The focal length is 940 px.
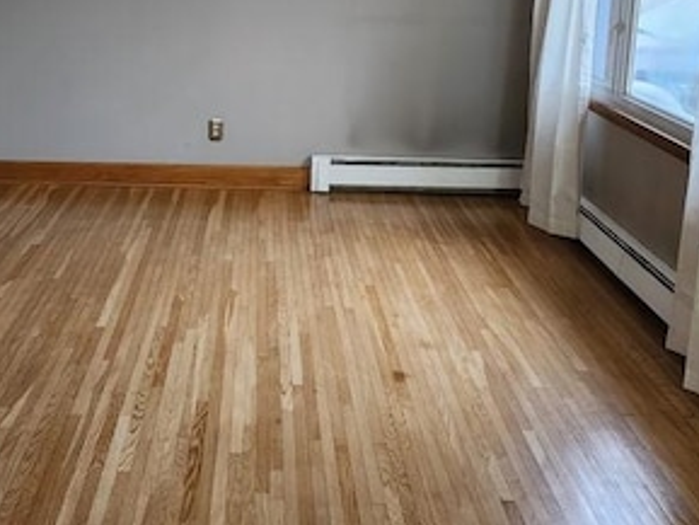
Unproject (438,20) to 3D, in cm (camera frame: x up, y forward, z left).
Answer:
(132, 506, -49)

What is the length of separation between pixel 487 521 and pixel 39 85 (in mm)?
3609

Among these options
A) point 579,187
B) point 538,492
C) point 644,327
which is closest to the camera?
point 538,492

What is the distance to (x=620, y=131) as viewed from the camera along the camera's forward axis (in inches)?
166

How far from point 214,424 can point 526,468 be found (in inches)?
34.3

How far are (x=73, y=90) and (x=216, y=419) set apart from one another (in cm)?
283

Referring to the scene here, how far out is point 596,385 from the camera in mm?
3183

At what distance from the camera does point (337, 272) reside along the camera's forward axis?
13.3 feet

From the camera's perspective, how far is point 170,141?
5.13 m

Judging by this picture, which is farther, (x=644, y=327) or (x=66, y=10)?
(x=66, y=10)

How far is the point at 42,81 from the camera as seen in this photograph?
4.95 m

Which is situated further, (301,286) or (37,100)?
(37,100)

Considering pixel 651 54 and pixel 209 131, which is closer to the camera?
pixel 651 54

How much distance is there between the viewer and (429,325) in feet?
11.8

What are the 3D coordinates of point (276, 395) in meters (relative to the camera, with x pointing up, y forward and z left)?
(-0.40, 2.97, 0.23)

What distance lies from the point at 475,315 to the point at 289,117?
195 centimetres

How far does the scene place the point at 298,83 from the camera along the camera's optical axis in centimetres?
510

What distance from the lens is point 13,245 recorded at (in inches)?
163

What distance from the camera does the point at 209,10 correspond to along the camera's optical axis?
4.93 m

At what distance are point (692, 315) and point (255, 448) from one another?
143cm

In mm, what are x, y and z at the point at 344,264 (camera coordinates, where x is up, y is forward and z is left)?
(-3, 4157, 28)

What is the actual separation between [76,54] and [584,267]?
9.30ft

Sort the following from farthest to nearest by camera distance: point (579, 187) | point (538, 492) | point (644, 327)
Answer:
point (579, 187), point (644, 327), point (538, 492)
